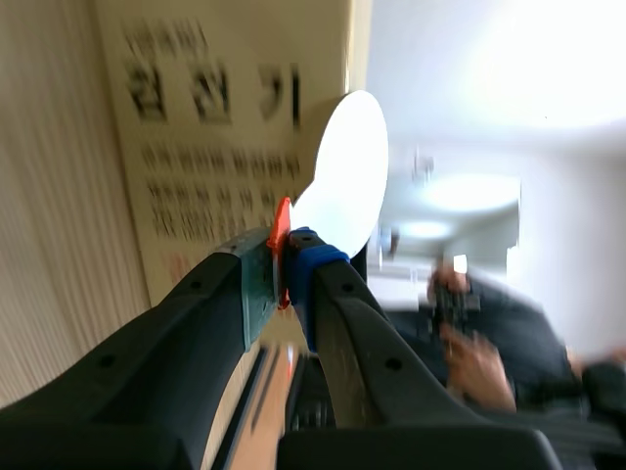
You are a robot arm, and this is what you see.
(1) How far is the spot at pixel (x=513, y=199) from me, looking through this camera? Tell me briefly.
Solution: The spot at pixel (x=513, y=199) sits 262.4 centimeters from the camera.
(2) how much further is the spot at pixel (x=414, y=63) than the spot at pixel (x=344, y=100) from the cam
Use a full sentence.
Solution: Measured from the camera, the spot at pixel (x=414, y=63) sits behind the spot at pixel (x=344, y=100) by 172.0 centimeters.
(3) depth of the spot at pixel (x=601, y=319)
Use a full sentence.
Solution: As far as I can tell, the spot at pixel (x=601, y=319) is 238.6 centimeters from the camera.
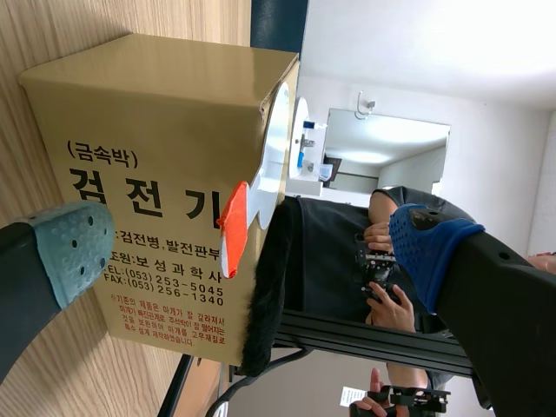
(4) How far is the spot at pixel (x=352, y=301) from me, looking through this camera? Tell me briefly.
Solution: The spot at pixel (x=352, y=301) sits 100.2 centimeters from the camera.
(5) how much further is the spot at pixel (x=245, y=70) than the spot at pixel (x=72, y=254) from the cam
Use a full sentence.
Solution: Measured from the camera, the spot at pixel (x=245, y=70) sits behind the spot at pixel (x=72, y=254) by 6.7 centimeters.
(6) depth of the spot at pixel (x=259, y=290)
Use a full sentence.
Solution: As far as I can tell, the spot at pixel (x=259, y=290) is 17.9 centimeters from the camera.
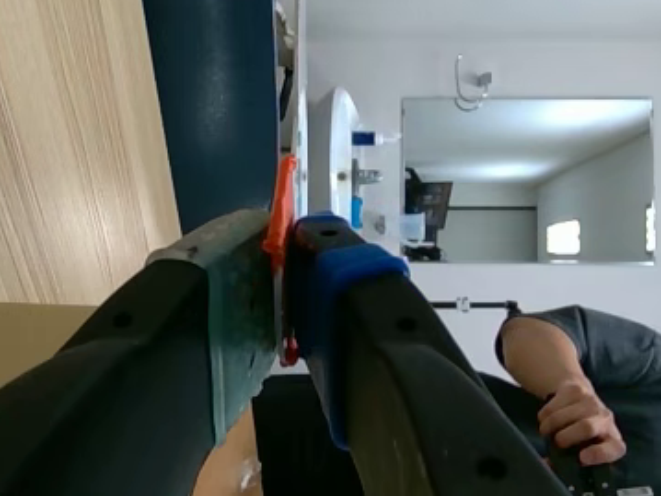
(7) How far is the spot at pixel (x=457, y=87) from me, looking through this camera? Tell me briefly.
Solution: The spot at pixel (x=457, y=87) sits 271.1 centimeters from the camera.
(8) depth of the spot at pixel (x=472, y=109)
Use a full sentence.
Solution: As far as I can tell, the spot at pixel (x=472, y=109) is 273.3 centimeters from the camera.
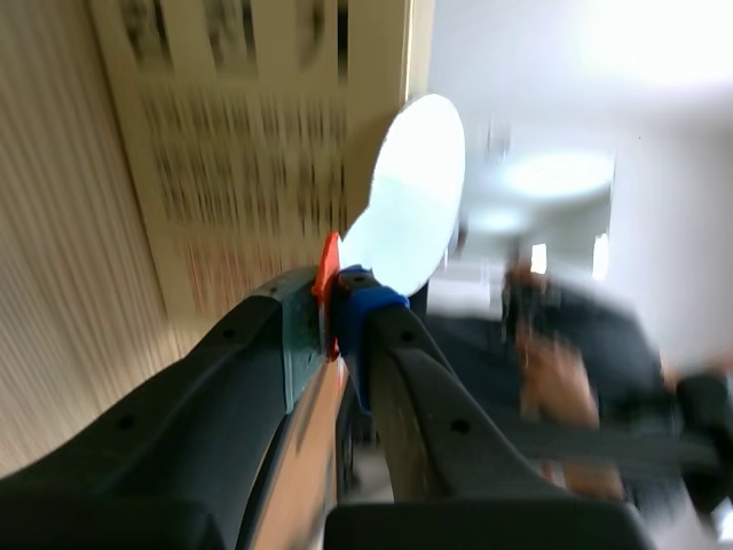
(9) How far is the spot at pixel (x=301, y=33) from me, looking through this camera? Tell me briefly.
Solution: The spot at pixel (x=301, y=33) sits 13.0 centimeters from the camera.
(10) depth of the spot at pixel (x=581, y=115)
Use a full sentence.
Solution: As far as I can tell, the spot at pixel (x=581, y=115) is 248.4 centimeters from the camera.
